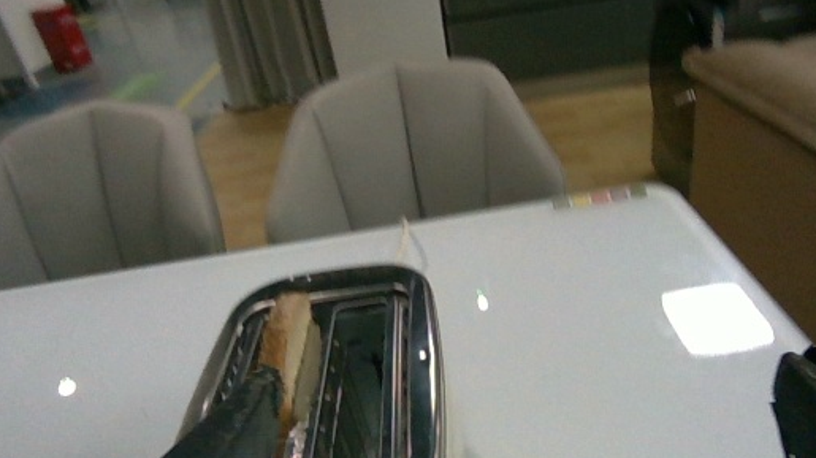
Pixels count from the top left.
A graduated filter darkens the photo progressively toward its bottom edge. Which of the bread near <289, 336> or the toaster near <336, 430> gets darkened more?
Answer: The toaster.
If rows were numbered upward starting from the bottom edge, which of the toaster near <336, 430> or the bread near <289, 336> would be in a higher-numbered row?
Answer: The bread.
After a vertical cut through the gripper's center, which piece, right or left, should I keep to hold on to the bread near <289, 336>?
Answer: Left.
